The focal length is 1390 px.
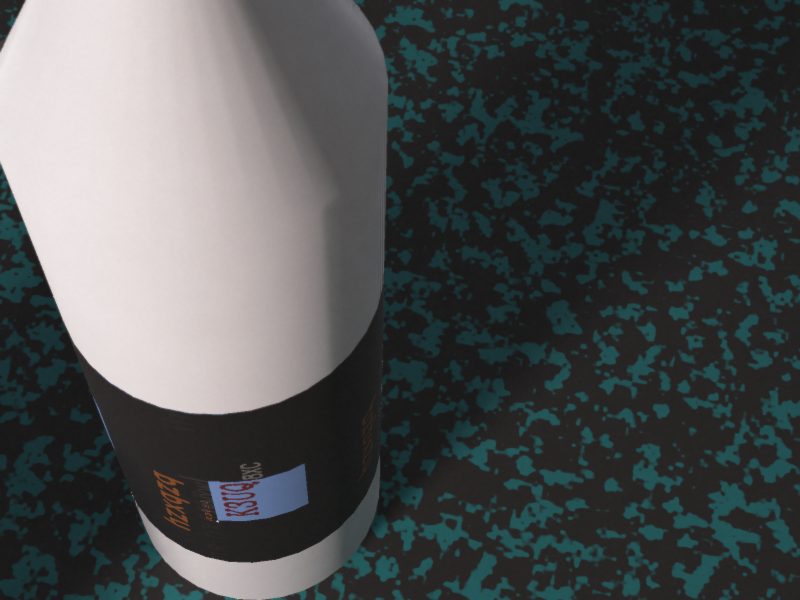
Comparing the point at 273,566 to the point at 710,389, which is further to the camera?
the point at 710,389

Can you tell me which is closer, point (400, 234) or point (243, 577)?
point (243, 577)

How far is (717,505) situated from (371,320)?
0.201 m

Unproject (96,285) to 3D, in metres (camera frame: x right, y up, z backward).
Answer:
(-0.067, 0.003, -0.307)

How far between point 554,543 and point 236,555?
12.1 centimetres

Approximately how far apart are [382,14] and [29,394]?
23.1cm

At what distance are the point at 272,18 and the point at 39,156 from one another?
5.7 centimetres

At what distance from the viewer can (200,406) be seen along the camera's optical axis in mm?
351

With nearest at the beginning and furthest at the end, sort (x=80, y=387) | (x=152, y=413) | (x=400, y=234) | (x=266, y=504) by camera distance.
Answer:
(x=152, y=413) < (x=266, y=504) < (x=80, y=387) < (x=400, y=234)

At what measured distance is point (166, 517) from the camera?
1.436 ft

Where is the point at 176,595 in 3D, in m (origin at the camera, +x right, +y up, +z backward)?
(-0.079, -0.104, -0.490)

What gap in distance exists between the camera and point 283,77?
0.908 ft

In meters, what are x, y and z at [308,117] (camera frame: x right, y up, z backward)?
(-0.019, 0.037, -0.284)

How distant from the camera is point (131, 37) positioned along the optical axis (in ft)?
0.860

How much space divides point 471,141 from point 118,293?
0.304 m

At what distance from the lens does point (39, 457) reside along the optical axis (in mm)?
514

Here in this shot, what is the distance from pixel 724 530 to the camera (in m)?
0.506

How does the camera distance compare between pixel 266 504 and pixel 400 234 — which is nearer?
pixel 266 504

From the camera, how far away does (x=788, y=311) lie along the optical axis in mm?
552

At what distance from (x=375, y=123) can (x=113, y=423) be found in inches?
5.42

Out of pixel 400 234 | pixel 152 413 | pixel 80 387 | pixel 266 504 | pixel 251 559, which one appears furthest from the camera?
pixel 400 234

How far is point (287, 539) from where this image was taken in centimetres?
44.3

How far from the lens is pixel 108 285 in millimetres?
305
